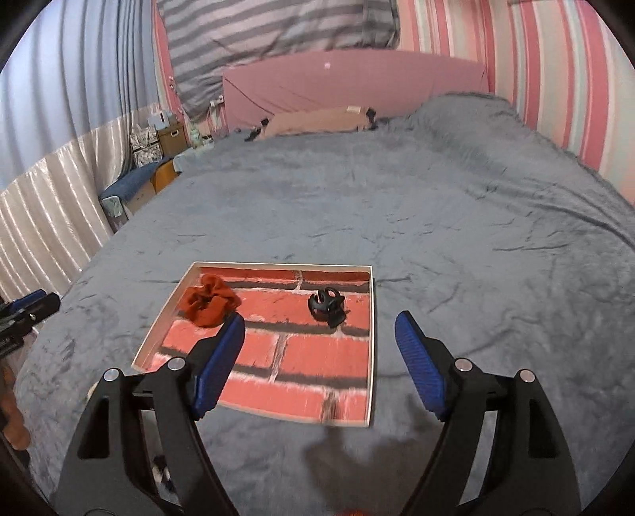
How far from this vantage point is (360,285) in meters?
0.390

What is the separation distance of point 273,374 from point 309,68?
1775mm

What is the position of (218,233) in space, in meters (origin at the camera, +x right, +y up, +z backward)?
(-0.239, 0.048, -0.564)

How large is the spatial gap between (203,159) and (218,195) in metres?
0.586

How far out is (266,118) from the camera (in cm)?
157.0

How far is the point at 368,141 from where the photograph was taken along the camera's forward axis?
1.037 m

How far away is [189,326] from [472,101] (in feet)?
5.543

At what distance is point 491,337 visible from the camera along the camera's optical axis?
0.885ft

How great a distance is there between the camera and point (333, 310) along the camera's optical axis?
1.069 ft

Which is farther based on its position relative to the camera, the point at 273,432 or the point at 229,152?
the point at 229,152

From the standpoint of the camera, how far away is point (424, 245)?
449mm

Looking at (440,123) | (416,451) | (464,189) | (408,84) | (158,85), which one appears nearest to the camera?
(416,451)

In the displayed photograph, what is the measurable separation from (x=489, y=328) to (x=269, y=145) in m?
1.196

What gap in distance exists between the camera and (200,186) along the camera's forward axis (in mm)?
839

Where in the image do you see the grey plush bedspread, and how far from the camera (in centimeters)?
[437, 206], 55.2 centimeters

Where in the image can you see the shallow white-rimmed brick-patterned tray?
(368, 337)

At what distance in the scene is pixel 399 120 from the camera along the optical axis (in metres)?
1.314

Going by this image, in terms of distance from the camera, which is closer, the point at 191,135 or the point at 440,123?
the point at 440,123

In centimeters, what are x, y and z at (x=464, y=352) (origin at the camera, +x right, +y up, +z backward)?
(19.7, -13.4, -26.7)
